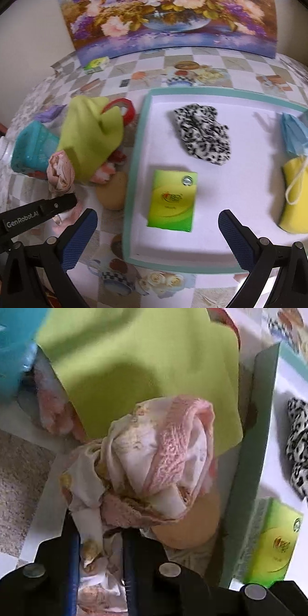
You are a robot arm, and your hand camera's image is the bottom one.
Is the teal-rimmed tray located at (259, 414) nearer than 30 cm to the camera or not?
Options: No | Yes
Yes
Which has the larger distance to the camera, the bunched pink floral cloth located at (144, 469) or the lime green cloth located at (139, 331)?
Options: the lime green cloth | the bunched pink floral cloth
the lime green cloth
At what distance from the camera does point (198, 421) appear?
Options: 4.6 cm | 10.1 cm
10.1 cm
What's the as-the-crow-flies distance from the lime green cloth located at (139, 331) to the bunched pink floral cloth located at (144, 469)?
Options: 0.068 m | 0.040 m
0.068 m
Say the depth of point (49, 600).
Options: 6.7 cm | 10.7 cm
6.7 cm
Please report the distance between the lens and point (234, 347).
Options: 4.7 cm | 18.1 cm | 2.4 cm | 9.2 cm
18.1 cm
